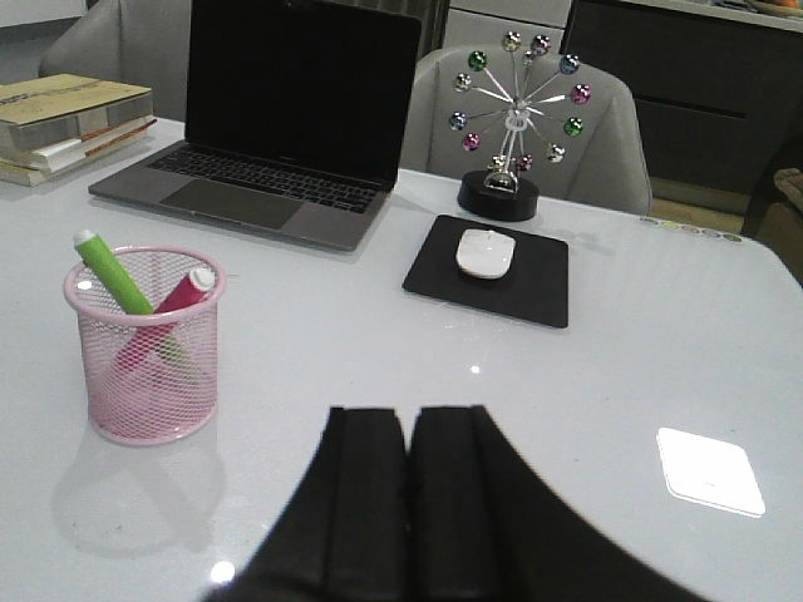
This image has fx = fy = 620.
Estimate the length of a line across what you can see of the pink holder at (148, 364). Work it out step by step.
Physical size ≈ 12.6 cm
Edges: (144, 247), (144, 444)
Size in pixels = 444 − 247 = 197 px
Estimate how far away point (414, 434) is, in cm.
10.8
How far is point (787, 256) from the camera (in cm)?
144.1
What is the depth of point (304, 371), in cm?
47.4
